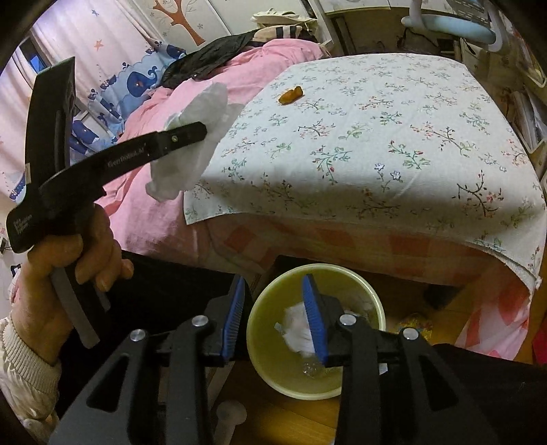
### Distance between the yellow-green bin @ (260, 329) and the white tissue wad @ (294, 329) please
Measure in centimetres.
The actual distance between the yellow-green bin @ (260, 329) and the white tissue wad @ (294, 329) is close to 9.3 cm.

### What is the depth value of the yellow-green bin @ (260, 329) in centimetres?
The distance between the lens and the yellow-green bin @ (260, 329) is 34.2 cm.

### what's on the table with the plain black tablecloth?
the tablecloth is white with a floral pattern, not plain black; there's a small brown item on it

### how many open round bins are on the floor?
just one

### I'm trying to figure out if the point at (115, 150) or the white tissue wad @ (294, 329) is closer to the camera. Which?
Checking the point at (115, 150) against the white tissue wad @ (294, 329), the one with less depth is the point at (115, 150).

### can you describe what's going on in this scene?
a black gripper is holding a crumpled white wad in a home room, with a person's hand at the left edge. there's a table with a floral cloth and a small brown item on it, and a pale yellow-green bin with some white trash inside on the floor below. a bed with pink bedding and patterned curtains are in the back left.

